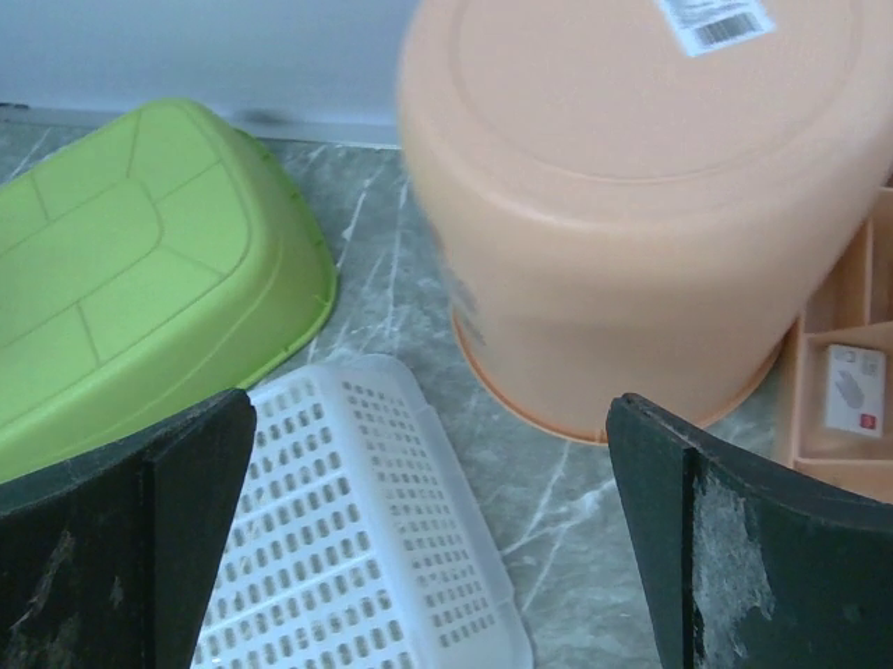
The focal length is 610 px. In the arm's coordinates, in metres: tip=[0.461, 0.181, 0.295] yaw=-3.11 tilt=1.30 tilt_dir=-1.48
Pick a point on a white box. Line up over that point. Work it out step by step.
White box: at (853, 414)
Where the gripper would land: (526, 531)
Offset right in the picture ≈ 0.199 m
Offset up in the picture ≈ 0.057 m
Picture right, in the arm's axes = (cos(yaw), sin(yaw)) = (cos(-3.11), sin(-3.11)) = (-1.000, -0.032)
Picture up, in the arm's axes = (-sin(yaw), cos(yaw)) = (0.032, -1.000)
Move = offset right × picture right + offset up × picture up = 0.199 × (-1.000, -0.032) + 0.057 × (0.032, -1.000) = (-0.197, -0.063) m
Target = tip + move = (0.461, 0.181) + (-0.197, -0.063) = (0.264, 0.118) m
Length of the move = √((-0.197)² + (-0.063)²) = 0.207 m
Lined up before moving (within 0.02 m)? 0.207 ≥ 0.02, so no
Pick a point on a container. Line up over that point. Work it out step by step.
Container: at (652, 149)
Where the gripper would land: (526, 531)
Offset right in the picture ≈ 0.070 m
Offset up in the picture ≈ 0.101 m
Picture right, in the arm's axes = (cos(yaw), sin(yaw)) = (cos(-3.11), sin(-3.11)) = (-1.000, -0.032)
Picture up, in the arm's axes = (-sin(yaw), cos(yaw)) = (0.032, -1.000)
Move = offset right × picture right + offset up × picture up = 0.070 × (-1.000, -0.032) + 0.101 × (0.032, -1.000) = (-0.067, -0.103) m
Target = tip + move = (0.461, 0.181) + (-0.067, -0.103) = (0.394, 0.078) m
Length of the move = √((-0.067)² + (-0.103)²) = 0.123 m
Lined up before moving (within 0.02 m)? 0.123 ≥ 0.02, so no
